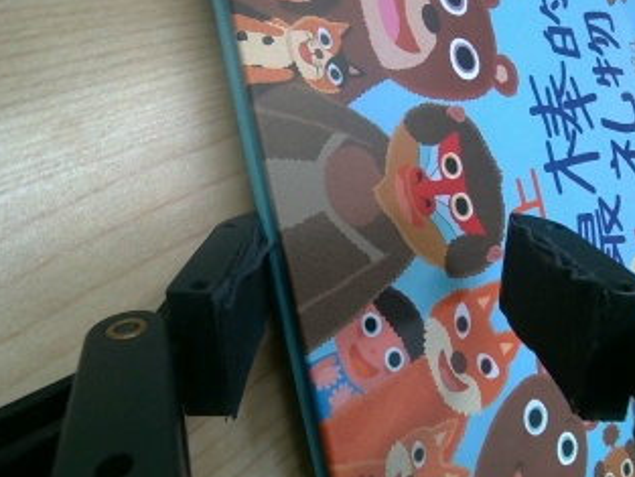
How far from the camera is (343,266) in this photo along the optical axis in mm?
91

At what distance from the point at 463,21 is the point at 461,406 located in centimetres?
10.4

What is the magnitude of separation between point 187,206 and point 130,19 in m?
0.045

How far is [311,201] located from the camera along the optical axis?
3.52 inches

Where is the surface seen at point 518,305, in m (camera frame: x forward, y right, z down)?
(0.090, 0.042, 0.014)

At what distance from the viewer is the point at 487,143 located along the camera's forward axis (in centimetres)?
12.1

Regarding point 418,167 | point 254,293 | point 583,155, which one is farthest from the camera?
point 583,155

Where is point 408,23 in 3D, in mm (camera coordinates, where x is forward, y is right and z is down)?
(109, 23, -54)

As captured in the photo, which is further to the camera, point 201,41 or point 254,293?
point 201,41

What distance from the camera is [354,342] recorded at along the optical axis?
0.090m

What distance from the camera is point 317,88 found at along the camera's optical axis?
0.093 metres

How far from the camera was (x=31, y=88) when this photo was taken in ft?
0.306

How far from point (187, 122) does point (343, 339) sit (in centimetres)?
6.3

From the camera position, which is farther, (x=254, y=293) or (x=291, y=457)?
(x=291, y=457)

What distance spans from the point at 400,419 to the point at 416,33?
92 mm

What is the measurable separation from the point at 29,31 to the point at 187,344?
76 mm

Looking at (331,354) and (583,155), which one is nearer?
(331,354)

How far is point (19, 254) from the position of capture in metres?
0.089

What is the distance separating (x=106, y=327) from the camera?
0.066 meters

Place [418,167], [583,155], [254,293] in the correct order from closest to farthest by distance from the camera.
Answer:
[254,293]
[418,167]
[583,155]

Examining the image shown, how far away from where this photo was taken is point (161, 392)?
0.054m

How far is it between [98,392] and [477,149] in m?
0.104

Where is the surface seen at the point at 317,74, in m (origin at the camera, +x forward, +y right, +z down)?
(0.094, 0.000, -0.035)
